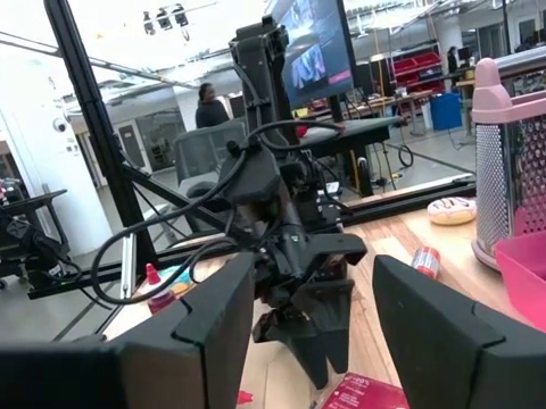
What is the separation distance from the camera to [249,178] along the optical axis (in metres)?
0.373

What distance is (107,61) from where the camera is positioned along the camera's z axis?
178.26 inches

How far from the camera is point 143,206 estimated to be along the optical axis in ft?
2.545

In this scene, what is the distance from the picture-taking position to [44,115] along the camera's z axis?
364.5 cm

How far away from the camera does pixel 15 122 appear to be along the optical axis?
139.93 inches

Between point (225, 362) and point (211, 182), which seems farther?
point (211, 182)

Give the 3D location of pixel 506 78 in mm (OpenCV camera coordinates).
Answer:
(257, -138, 397)

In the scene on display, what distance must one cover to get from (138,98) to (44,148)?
1411 millimetres

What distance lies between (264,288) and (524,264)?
0.943 feet

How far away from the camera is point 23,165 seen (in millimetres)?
3626

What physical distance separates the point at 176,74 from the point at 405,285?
5141mm

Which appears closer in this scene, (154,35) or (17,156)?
(17,156)

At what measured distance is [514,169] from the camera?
15.60 inches

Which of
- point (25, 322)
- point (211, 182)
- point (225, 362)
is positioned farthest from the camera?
point (25, 322)

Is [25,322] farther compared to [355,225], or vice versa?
[25,322]

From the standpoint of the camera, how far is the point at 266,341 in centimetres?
42.6

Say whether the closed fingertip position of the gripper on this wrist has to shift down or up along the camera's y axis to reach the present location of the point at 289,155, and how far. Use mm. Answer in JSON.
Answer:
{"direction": "up", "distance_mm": 80}

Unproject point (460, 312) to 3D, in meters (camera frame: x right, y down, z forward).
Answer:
(0.035, 0.020, 0.067)

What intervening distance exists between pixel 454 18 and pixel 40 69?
5.023 metres

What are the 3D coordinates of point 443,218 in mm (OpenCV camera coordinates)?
(298, 25, 637)

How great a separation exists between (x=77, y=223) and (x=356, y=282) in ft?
12.785

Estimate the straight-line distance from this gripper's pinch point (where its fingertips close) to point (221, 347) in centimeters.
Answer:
4.4

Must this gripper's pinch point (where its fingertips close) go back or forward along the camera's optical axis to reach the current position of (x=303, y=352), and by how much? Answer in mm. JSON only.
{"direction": "forward", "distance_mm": 269}

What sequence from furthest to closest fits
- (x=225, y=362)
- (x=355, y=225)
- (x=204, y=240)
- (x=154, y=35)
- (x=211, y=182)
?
(x=154, y=35) > (x=211, y=182) > (x=204, y=240) > (x=355, y=225) > (x=225, y=362)

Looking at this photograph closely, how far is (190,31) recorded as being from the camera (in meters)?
4.704

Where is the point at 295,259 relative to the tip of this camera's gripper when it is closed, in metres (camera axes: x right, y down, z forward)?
(0.010, 0.036, 0.260)

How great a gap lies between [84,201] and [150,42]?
2.175m
